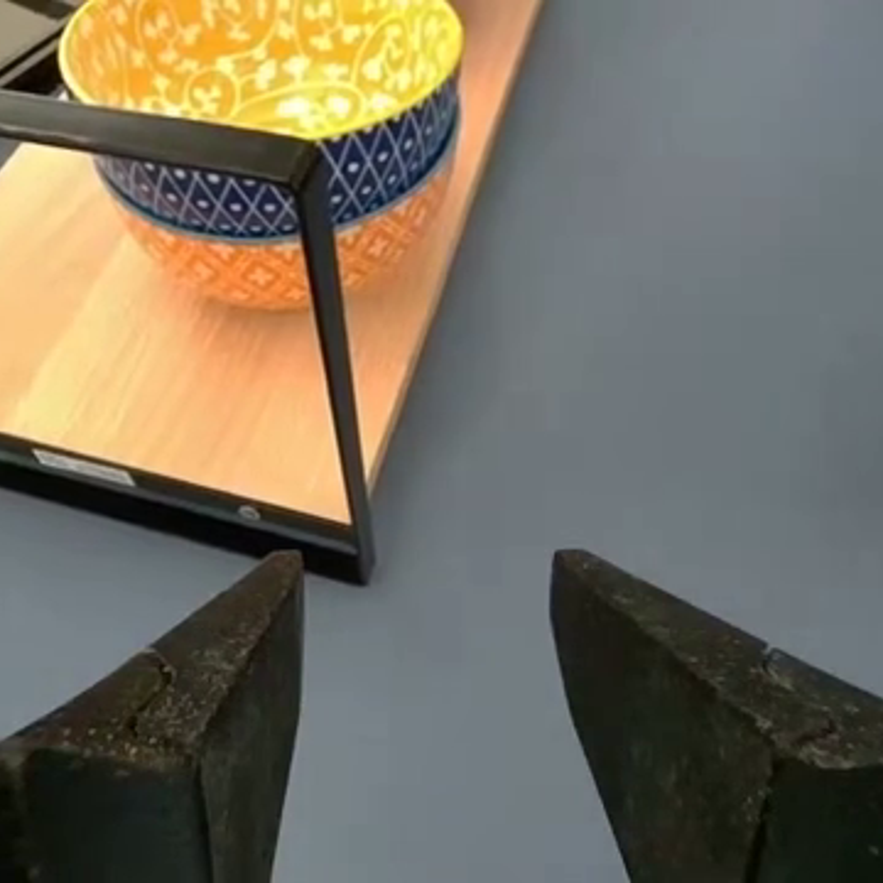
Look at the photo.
Query: Which half of the photo would you search to find the black frame bar located at (268, 158), right or left?
Result: left
Query: If an object sitting exactly at the photo's centre swapped places with the black frame bar located at (268, 158), which way would the black frame bar located at (268, 158) move, left or right?
Result: right
